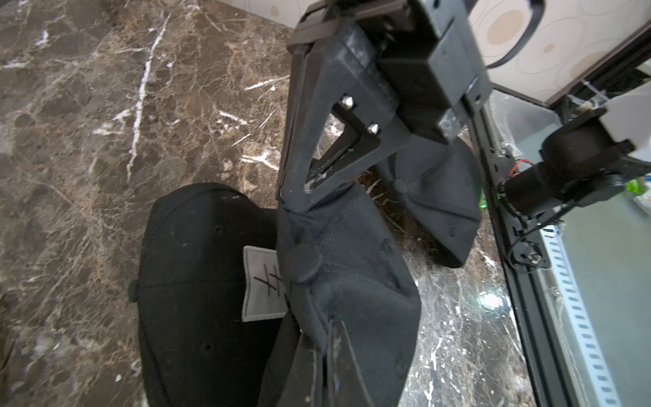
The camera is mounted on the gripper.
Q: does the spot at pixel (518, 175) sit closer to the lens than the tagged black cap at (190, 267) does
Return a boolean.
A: False
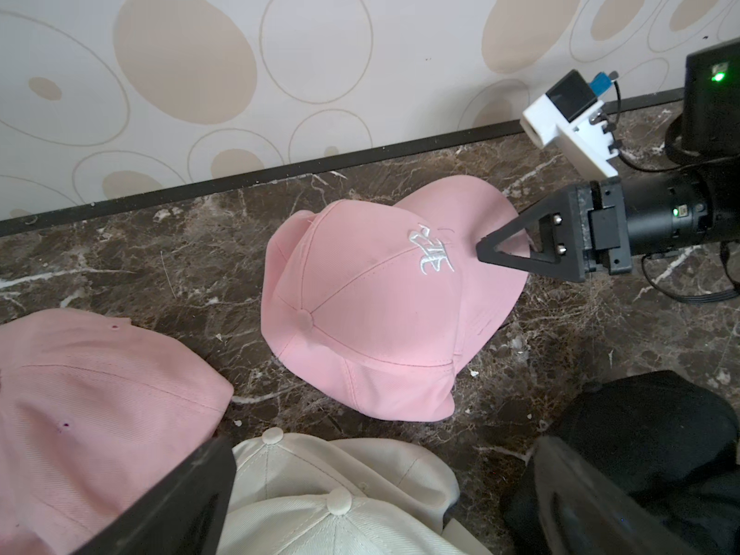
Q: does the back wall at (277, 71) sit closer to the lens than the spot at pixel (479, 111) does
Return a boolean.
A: True
